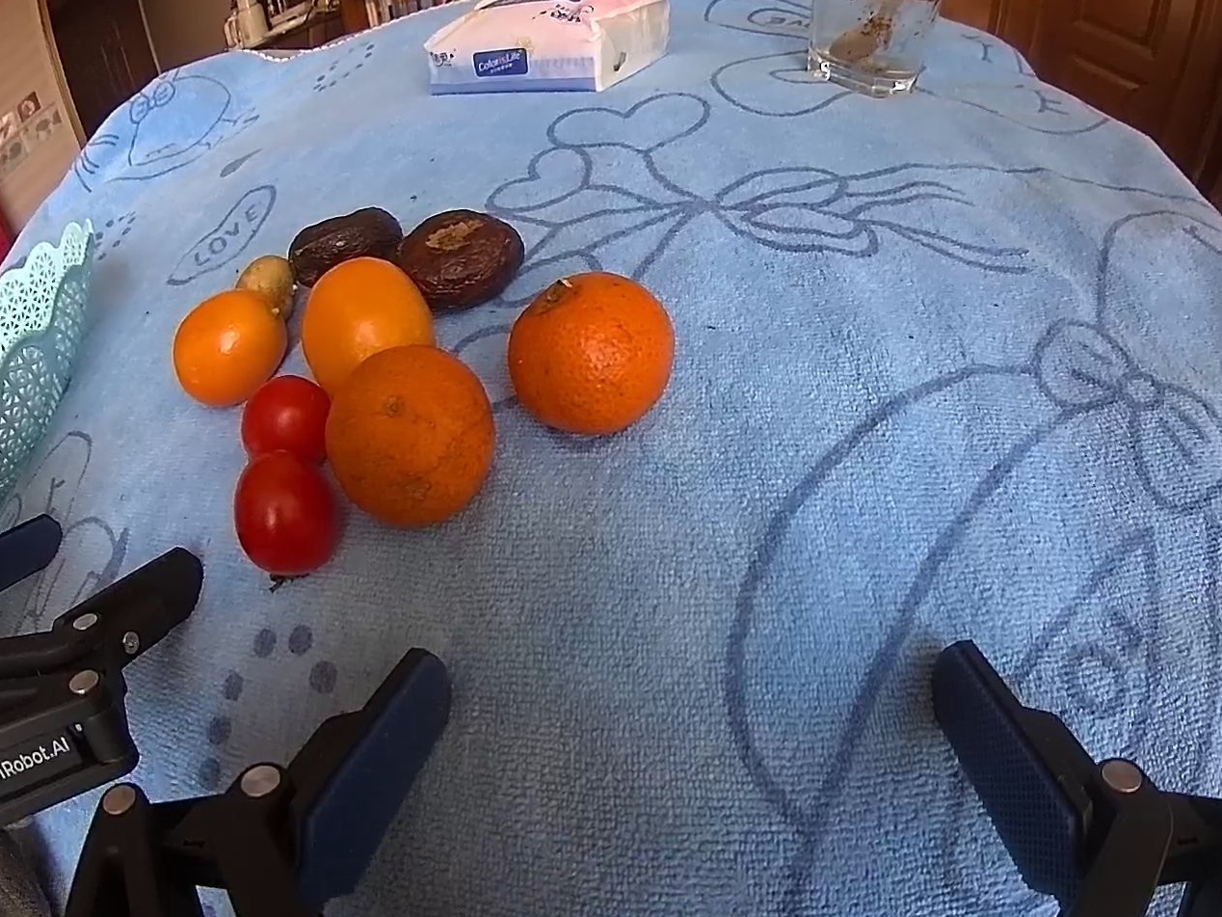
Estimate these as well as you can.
Q: If this photo were flipped left-to-right, would the cherry tomato at (285, 502) appear to the right or left of the small orange at (590, 350)?
A: right
Q: If something were placed exactly halfway between the small orange at (590, 350) and the cherry tomato at (285, 502), would it appear to the left of the small orange at (590, 350)?
A: yes
